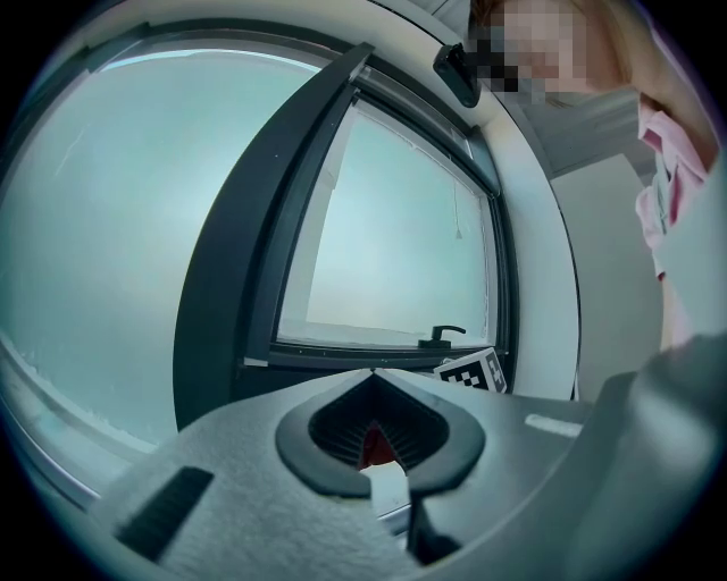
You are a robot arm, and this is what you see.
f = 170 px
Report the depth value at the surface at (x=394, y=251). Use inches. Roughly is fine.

The surface at (x=394, y=251) sits about 17 in away.

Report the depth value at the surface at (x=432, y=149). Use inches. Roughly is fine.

The surface at (x=432, y=149) sits about 21 in away.

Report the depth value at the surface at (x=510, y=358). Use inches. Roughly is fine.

The surface at (x=510, y=358) sits about 22 in away.

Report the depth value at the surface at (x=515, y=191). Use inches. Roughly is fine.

The surface at (x=515, y=191) sits about 26 in away.

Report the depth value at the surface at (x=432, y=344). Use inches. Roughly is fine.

The surface at (x=432, y=344) sits about 16 in away.

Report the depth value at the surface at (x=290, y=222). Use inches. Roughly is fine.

The surface at (x=290, y=222) sits about 9 in away.

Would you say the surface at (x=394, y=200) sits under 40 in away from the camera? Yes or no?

yes

